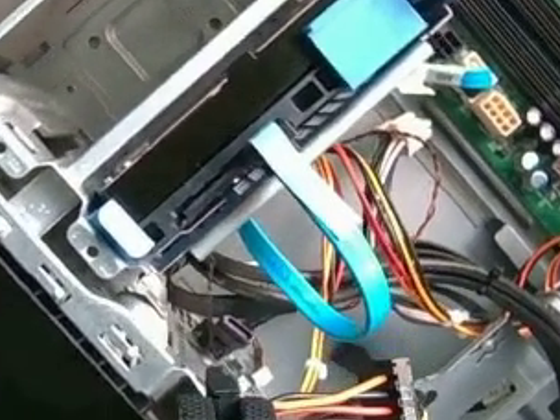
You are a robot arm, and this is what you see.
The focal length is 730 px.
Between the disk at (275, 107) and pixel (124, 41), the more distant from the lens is pixel (124, 41).
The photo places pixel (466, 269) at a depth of 315 mm.
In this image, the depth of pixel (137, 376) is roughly 182 mm.
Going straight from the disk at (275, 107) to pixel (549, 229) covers 209 mm.
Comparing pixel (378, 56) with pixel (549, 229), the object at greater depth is pixel (549, 229).
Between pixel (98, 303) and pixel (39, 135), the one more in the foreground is pixel (98, 303).
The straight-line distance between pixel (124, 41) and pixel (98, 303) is 186 mm.
